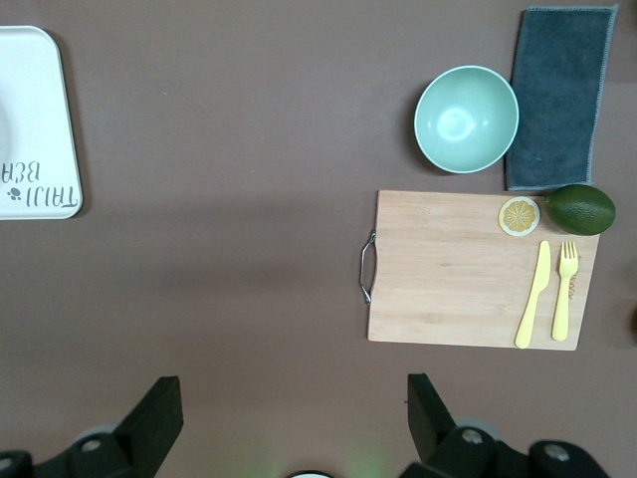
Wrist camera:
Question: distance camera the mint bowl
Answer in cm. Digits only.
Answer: 53.1

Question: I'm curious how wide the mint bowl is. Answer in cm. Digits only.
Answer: 13.2

